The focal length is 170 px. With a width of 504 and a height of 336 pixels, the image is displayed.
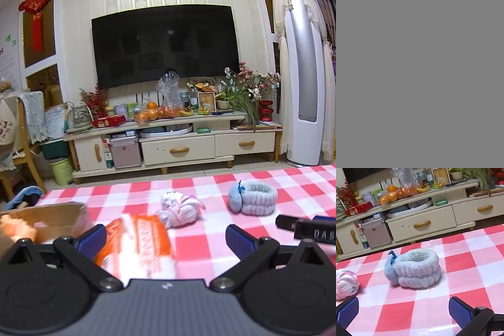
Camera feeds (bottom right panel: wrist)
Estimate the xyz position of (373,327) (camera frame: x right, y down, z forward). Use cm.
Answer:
(-6.4, 10.6, 21.4)

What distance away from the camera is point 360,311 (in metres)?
0.251

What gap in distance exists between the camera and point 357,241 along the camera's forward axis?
1.427 metres

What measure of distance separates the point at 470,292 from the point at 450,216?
1.111m

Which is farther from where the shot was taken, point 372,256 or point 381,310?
point 372,256

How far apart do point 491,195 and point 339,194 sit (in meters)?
1.383

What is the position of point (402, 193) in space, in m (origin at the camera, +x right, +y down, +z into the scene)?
(-0.132, -0.448, 1.240)

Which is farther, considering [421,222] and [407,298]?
[421,222]

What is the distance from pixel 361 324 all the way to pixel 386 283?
0.097 metres

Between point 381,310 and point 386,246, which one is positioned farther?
point 386,246

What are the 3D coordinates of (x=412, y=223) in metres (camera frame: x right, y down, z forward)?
(-0.057, -0.224, 1.310)

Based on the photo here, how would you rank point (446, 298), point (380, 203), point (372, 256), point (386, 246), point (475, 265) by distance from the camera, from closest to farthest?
point (446, 298), point (475, 265), point (372, 256), point (380, 203), point (386, 246)

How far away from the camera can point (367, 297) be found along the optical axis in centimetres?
28.0

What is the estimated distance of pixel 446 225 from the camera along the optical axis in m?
1.308

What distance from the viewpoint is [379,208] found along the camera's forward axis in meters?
1.280

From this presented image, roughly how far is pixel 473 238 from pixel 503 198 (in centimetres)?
106.7

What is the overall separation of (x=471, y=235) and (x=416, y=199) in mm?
942

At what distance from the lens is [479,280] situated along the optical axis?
0.241 meters

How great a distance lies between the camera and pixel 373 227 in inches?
52.34

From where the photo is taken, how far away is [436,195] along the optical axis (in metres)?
1.265

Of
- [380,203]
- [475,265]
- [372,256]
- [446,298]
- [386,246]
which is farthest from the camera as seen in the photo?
[386,246]

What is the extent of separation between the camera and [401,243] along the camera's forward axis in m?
1.383

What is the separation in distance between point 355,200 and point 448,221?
0.873 meters
